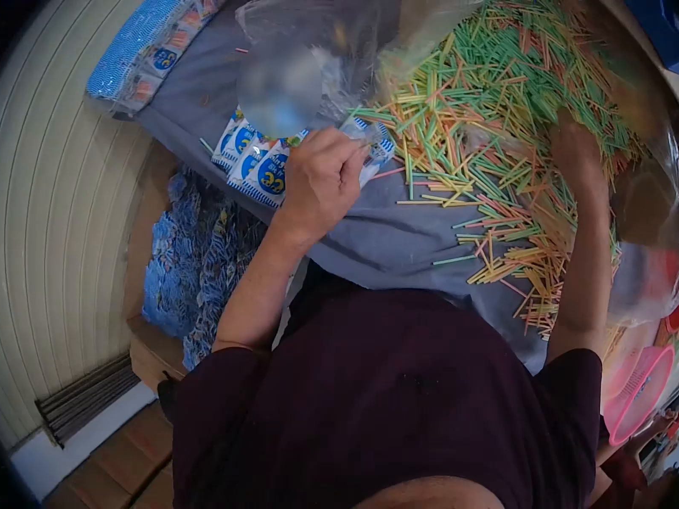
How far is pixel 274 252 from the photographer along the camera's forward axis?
281 mm

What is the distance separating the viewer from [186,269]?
2.233 ft

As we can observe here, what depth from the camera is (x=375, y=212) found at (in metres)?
0.340

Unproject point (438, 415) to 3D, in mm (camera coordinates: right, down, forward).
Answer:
(126, 213, 278)

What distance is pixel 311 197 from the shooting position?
245 millimetres

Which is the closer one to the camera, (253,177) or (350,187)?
(350,187)

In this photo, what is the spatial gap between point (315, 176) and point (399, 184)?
14.4cm

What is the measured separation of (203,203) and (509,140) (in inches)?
28.15

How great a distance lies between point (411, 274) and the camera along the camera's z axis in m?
0.332

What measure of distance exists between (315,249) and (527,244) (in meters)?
0.309

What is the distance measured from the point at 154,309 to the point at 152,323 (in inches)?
2.10

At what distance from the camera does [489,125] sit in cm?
28.0

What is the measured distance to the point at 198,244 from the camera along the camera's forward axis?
668 mm

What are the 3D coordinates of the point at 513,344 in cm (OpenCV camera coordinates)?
(27.4, 14.3, 33.0)

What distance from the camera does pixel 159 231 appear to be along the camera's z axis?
645 millimetres

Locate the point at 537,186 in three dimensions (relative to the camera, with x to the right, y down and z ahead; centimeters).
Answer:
(28.8, -10.2, 29.4)

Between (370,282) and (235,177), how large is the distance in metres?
0.227

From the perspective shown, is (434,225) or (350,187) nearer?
(350,187)

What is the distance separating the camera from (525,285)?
0.328 m

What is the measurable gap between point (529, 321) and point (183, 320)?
87.9cm
